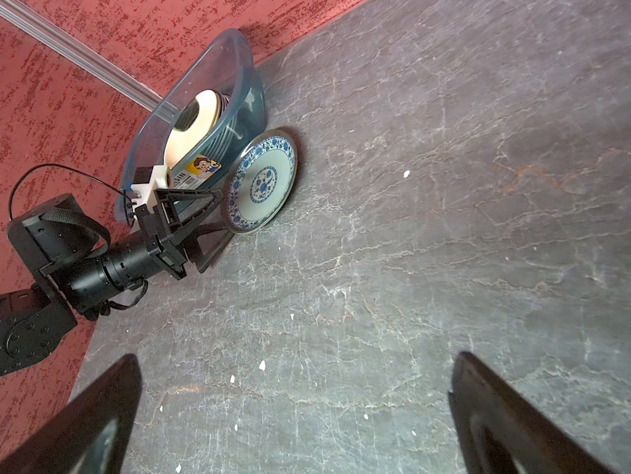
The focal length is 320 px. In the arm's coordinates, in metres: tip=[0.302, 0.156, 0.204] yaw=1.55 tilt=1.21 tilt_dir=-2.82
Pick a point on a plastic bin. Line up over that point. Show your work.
Plastic bin: at (253, 99)
Going straight down, the gripper lands at: (478, 404)
Error right in the picture: about -0.185 m
Error up in the picture: about 0.381 m
Picture right, in the arm's axes = (cos(yaw), sin(yaw)) = (cos(1.55), sin(1.55)) = (0.021, 1.000)
Picture up, in the arm's axes = (-sin(yaw), cos(yaw)) = (-1.000, 0.021)
Move = error right * picture right + error up * picture up = -0.185 * (0.021, 1.000) + 0.381 * (-1.000, 0.021) = (-0.385, -0.177) m
Target = tip + move = (0.302, 0.156) + (-0.385, -0.177) = (-0.083, -0.021) m
Distance to move = sqrt((-0.385)^2 + (-0.177)^2) = 0.424 m
Lined up already (within 0.02 m)? 0.424 >= 0.02, so no
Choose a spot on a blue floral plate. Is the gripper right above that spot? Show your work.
Blue floral plate: at (262, 182)
Going straight down, the gripper lands at: (478, 404)
Error right in the picture: about -0.200 m
Error up in the picture: about 0.261 m
Picture right, in the arm's axes = (cos(yaw), sin(yaw)) = (cos(1.55), sin(1.55)) = (0.021, 1.000)
Picture up, in the arm's axes = (-sin(yaw), cos(yaw)) = (-1.000, 0.021)
Move = error right * picture right + error up * picture up = -0.200 * (0.021, 1.000) + 0.261 * (-1.000, 0.021) = (-0.265, -0.195) m
Target = tip + move = (0.302, 0.156) + (-0.265, -0.195) = (0.037, -0.039) m
Distance to move = sqrt((-0.265)^2 + (-0.195)^2) = 0.329 m
Lined up (within 0.02 m)? 0.329 >= 0.02, so no
